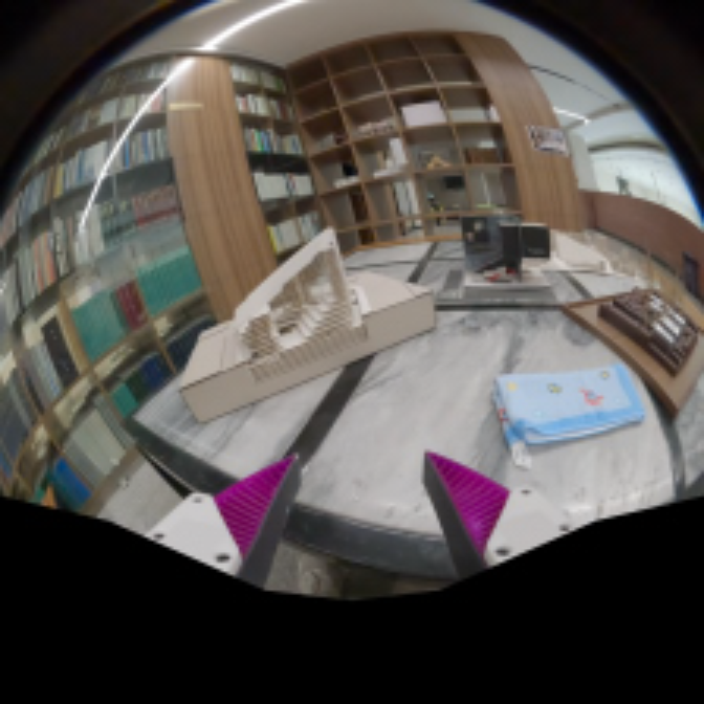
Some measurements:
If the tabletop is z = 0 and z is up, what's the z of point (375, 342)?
Relative to the tabletop, the height of point (375, 342) is 0.9 inches.

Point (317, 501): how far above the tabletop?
Measured up from the tabletop, point (317, 501) is at 0.0 inches.

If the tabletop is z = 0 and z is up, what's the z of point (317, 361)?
Measured up from the tabletop, point (317, 361) is at 1.2 inches.

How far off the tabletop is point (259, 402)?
Measured up from the tabletop, point (259, 402) is at 0.0 inches.

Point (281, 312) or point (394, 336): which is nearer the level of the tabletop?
The one that's lower is point (394, 336).

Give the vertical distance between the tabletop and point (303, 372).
Measured up from the tabletop, point (303, 372) is at 0.8 inches.

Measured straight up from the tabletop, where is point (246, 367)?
Measured up from the tabletop, point (246, 367) is at 2.9 inches.

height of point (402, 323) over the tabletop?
Point (402, 323) is 1.6 inches above the tabletop.

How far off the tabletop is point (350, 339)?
Measured up from the tabletop, point (350, 339) is at 1.9 inches.

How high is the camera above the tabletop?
The lens's height over the tabletop is 10.9 inches.

